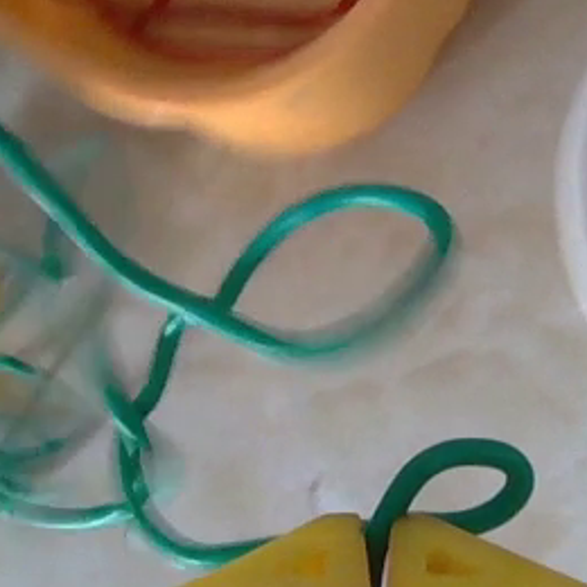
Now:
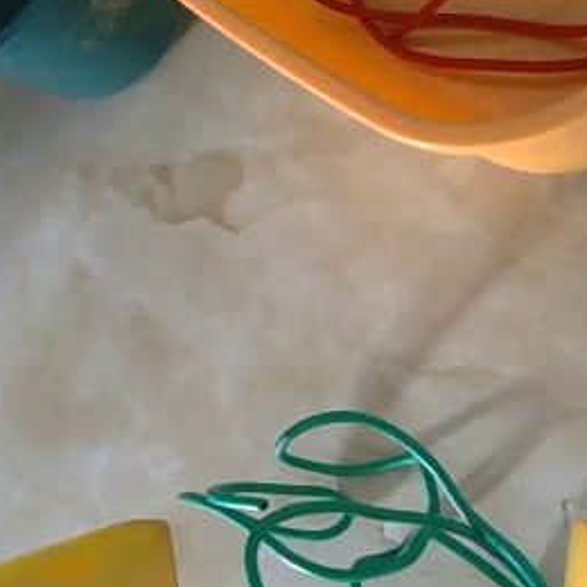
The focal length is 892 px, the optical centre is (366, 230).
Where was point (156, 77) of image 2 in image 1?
out of view
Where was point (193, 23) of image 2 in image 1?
out of view
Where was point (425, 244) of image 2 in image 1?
[168, 237]
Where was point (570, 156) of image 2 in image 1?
[303, 136]
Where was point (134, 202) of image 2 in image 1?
out of view
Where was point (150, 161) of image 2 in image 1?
out of view
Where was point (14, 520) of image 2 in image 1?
out of view
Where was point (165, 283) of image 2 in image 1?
out of view
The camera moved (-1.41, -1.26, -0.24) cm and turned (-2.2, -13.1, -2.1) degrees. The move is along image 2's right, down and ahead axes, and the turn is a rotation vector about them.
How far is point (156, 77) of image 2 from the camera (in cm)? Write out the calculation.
Match in image 1: out of view, so can't triangulate
Estimated depth ≈ 31.8 cm
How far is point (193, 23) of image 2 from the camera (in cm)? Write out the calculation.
Match in image 1: out of view, so can't triangulate
Estimated depth ≈ 31.5 cm
